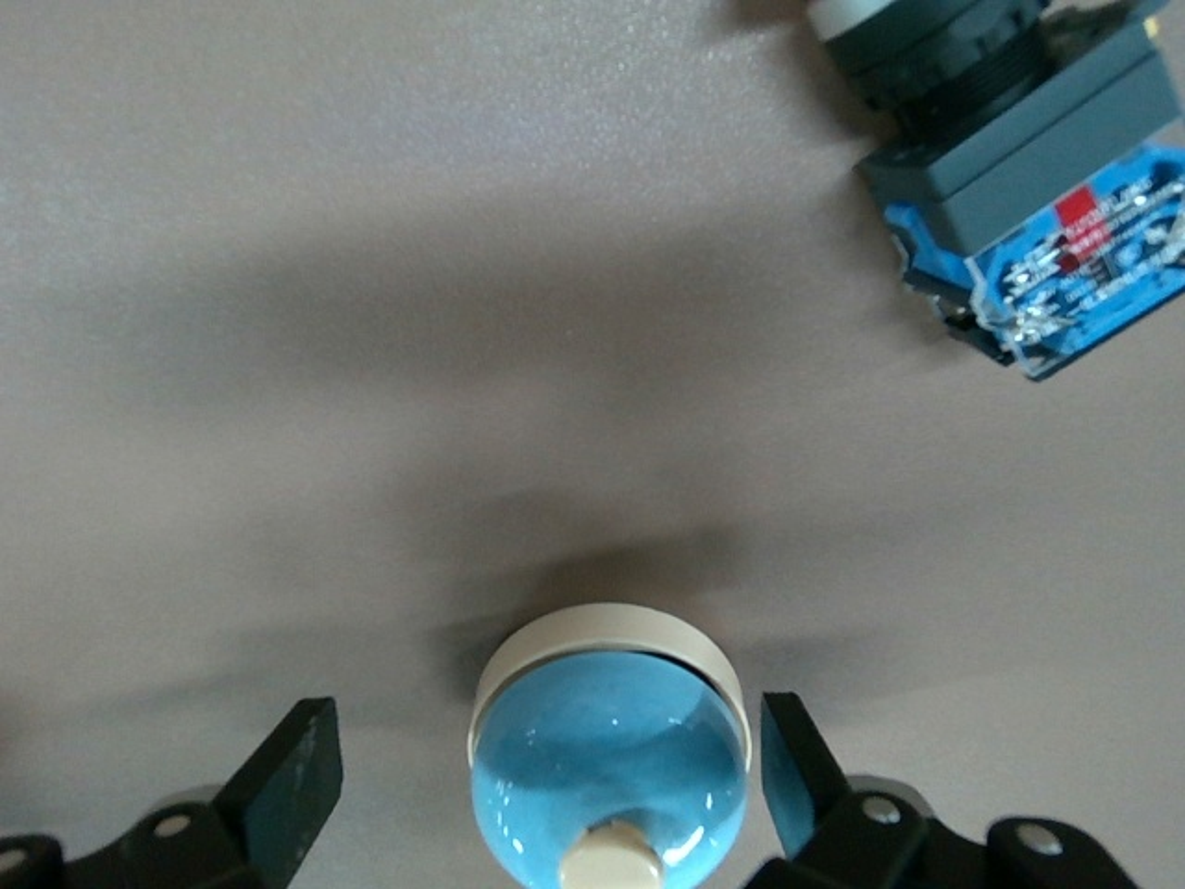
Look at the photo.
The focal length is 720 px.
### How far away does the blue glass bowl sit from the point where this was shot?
13.5 centimeters

